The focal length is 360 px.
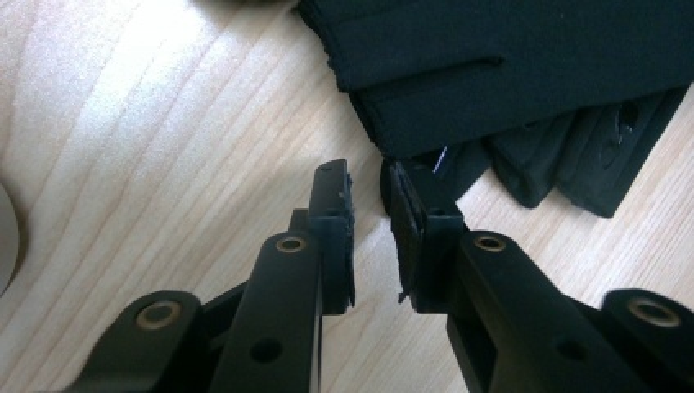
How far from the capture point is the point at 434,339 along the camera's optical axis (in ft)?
0.411

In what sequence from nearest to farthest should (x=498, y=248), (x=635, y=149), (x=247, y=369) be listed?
(x=247, y=369) → (x=498, y=248) → (x=635, y=149)

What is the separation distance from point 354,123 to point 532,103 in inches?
2.17

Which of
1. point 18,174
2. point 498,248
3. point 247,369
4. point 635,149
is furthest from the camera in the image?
point 635,149

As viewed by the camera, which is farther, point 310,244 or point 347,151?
point 347,151

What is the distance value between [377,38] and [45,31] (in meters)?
0.093

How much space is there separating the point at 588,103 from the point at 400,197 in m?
0.070

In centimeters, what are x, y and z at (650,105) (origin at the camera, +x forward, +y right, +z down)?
(12.8, 11.0, -3.3)

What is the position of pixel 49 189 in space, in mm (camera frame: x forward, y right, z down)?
(100, -84, -2)

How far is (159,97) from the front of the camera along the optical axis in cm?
10.6

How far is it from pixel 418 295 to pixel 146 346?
0.057 meters

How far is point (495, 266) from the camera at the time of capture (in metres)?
0.067

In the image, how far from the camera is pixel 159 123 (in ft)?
0.347

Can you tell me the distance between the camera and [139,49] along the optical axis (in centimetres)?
10.4

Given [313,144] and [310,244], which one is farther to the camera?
[313,144]

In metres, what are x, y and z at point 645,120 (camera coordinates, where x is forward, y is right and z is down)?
(0.128, 0.108, -0.028)

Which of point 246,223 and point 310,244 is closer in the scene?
point 310,244

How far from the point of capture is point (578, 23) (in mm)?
107

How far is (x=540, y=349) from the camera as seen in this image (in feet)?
0.162

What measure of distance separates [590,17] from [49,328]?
7.24 inches

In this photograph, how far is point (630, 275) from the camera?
0.143 meters

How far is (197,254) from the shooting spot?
0.109 meters

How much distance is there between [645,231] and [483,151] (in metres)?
0.088
